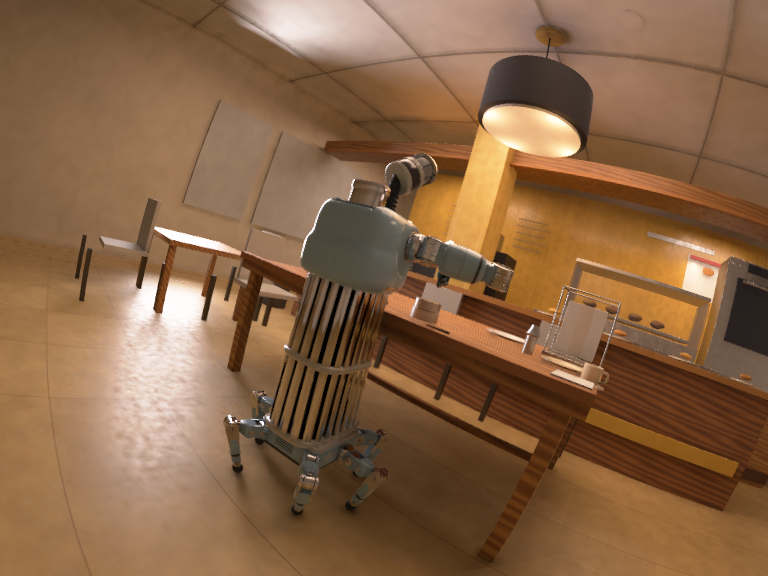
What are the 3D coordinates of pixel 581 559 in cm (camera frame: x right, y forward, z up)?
(90.1, 116.7, -123.8)

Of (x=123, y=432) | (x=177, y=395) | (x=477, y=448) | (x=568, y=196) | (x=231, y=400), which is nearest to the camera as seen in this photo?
(x=123, y=432)

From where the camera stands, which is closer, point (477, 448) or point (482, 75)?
point (477, 448)

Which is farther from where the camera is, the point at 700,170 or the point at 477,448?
the point at 700,170

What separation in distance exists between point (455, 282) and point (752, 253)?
16.759 feet

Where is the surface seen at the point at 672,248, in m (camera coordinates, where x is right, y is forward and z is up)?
(4.663, 4.593, 0.638)

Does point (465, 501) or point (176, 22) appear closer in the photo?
point (465, 501)

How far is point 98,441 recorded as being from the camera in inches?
40.98

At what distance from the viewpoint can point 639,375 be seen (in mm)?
2293

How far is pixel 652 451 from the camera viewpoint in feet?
6.916

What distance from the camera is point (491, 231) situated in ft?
13.593

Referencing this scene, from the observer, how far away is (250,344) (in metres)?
2.959

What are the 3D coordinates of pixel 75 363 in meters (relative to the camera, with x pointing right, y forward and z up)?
(-1.671, 1.452, -0.409)

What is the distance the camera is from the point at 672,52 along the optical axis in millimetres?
2017

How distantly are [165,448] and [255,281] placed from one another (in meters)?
1.237

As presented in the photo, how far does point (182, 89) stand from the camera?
422.5 centimetres

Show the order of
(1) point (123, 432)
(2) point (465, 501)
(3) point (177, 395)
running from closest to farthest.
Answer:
(1) point (123, 432)
(2) point (465, 501)
(3) point (177, 395)

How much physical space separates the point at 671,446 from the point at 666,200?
102.78 inches

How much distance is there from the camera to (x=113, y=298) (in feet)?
8.726

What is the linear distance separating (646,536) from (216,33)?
7125 mm

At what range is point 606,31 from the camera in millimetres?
2243

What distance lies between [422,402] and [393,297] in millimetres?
800

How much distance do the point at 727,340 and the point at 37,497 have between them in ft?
17.007
